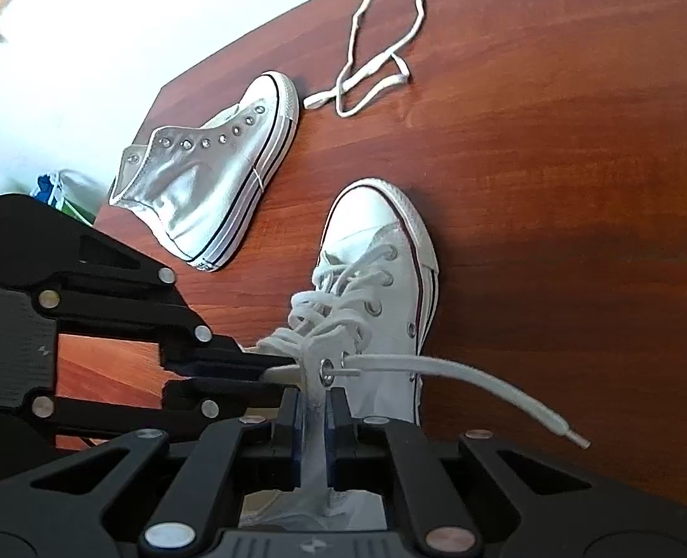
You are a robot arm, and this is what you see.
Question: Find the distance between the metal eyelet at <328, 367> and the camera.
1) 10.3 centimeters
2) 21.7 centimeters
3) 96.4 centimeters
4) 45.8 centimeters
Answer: 2

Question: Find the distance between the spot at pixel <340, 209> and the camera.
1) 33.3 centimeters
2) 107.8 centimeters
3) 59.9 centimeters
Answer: 1

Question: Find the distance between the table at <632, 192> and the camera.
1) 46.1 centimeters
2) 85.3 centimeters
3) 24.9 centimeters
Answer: 3

